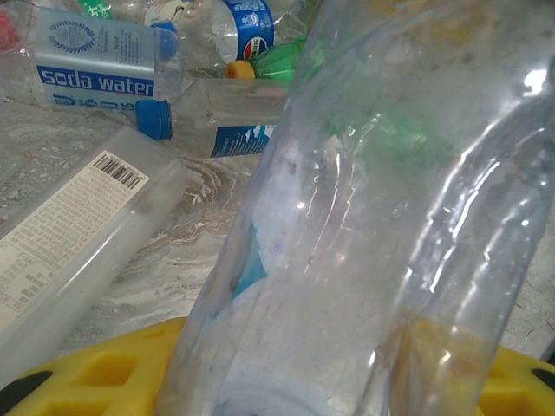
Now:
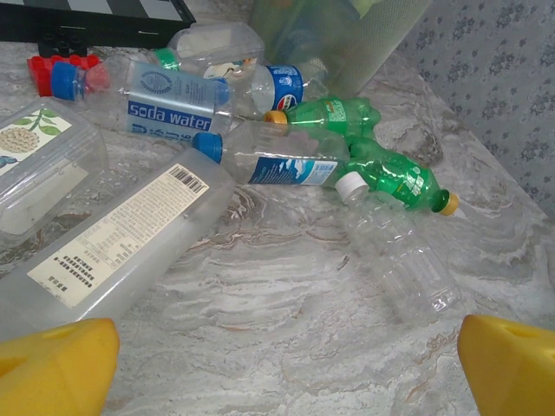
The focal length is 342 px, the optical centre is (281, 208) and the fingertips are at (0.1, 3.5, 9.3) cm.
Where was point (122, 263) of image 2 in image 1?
[30, 301]
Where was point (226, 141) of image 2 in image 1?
[176, 109]
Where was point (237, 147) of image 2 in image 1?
[190, 116]
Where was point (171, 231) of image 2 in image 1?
[99, 245]
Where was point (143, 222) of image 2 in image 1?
[58, 239]
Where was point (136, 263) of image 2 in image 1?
[51, 297]
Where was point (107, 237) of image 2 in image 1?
[6, 269]
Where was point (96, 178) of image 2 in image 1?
[14, 172]
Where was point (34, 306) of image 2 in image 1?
out of view
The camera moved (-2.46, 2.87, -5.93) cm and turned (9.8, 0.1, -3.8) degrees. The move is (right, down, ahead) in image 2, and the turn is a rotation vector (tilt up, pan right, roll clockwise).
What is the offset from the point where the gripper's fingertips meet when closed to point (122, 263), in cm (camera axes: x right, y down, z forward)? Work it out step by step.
In image 1: (30, 301)
Lens distortion: small
Corrected for the turn = (30, 301) rotated by (-9.8, -0.1, 3.8) degrees = (6, 349)
Parallax in x = 6 - 122 = -116 px
Pixels from centre = 6 - 281 = -275 px
Depth = (focal length * move right - pixels from centre * move ahead) / parallax = (342 * (-2.46) - (-275) * (-5.93)) / (-116) = (-841.32 - 1630.75) / (-116) = -2472.07 / (-116) = 21.3 cm
Right of the camera = (x - centre x) * depth / focal length = (122 - 281) * 21.3 / 342 = -9.9 cm
Down from the camera = (y - centre y) * depth / focal length = (263 - 208) * 21.3 / 342 = 3.4 cm
Offset = (right, down, depth) - fingertips = (-9.9, 3.4, 21.3) - (0.1, 3.5, 9.3) = (-10.0, -0.1, 12.0) cm
Between the fingers? no
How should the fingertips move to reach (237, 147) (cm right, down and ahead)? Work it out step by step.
In image 1: (190, 116)
Lens distortion: small
Corrected for the turn = (190, 116) rotated by (-9.8, -0.1, 3.8) degrees = (196, 171)
Parallax in x = 196 - 237 = -41 px
Pixels from centre = 196 - 281 = -85 px
Depth = (focal length * move right - pixels from centre * move ahead) / parallax = (342 * (-2.46) - (-85) * (-5.93)) / (-41) = (-841.32 - 504.05) / (-41) = -1345.37 / (-41) = 32.8 cm
Right of the camera = (x - centre x) * depth / focal length = (237 - 281) * 32.8 / 342 = -4.2 cm
Down from the camera = (y - centre y) * depth / focal length = (147 - 208) * 32.8 / 342 = -5.9 cm
Offset = (right, down, depth) - fingertips = (-4.2, -5.9, 32.8) - (0.1, 3.5, 9.3) = (-4.3, -9.4, 23.5) cm
Between the fingers? no
